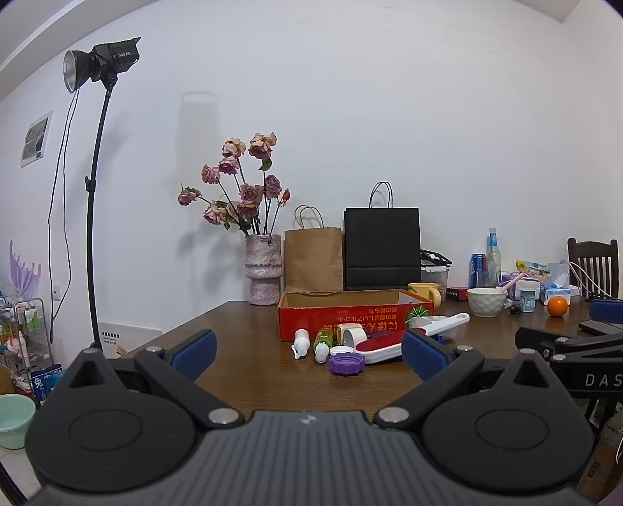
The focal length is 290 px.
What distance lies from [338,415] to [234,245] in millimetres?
1058

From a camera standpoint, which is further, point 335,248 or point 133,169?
point 133,169

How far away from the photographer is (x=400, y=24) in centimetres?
99.1

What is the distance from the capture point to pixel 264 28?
1038 mm

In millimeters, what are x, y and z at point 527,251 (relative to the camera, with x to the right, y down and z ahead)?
(917, -36, 975)

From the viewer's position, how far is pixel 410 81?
39.31 inches

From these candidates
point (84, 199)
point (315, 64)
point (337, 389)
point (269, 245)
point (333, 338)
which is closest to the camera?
point (337, 389)

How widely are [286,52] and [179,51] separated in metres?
0.57

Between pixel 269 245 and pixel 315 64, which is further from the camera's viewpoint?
pixel 315 64

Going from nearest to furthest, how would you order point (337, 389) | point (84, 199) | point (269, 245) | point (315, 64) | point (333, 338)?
point (337, 389)
point (333, 338)
point (269, 245)
point (315, 64)
point (84, 199)

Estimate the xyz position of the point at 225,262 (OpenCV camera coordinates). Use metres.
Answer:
(-0.320, 0.009, 1.079)

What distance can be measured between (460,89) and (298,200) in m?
0.87

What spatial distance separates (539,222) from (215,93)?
1.51m

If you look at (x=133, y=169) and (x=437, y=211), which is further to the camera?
(x=133, y=169)

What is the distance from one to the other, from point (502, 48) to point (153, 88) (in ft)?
5.86

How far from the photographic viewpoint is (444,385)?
0.231ft

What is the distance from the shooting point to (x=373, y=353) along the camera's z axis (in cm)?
42.0

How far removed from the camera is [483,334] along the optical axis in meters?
0.52

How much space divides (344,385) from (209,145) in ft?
3.45

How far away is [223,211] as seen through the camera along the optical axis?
0.88 m

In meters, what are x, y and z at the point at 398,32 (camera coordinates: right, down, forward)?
(0.408, -1.049, 0.994)

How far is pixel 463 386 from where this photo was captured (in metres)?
0.07

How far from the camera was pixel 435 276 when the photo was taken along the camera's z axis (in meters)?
0.91
